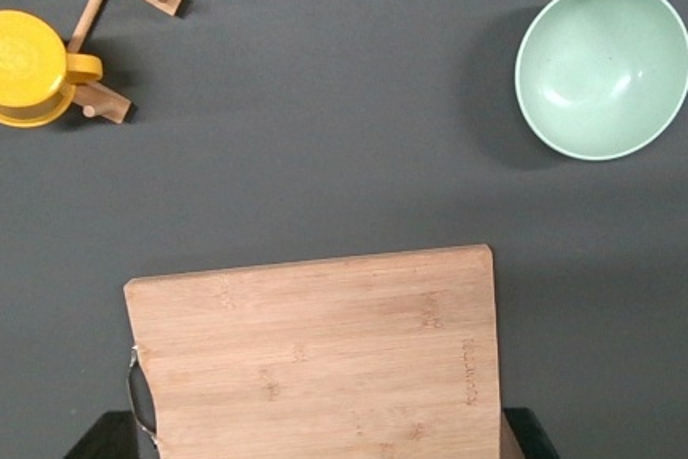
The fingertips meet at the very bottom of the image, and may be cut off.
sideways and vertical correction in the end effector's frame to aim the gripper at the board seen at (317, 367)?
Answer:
3.0 centimeters to the left, then 11.4 centimeters down.
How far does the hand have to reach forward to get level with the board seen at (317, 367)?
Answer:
40.0 centimeters.
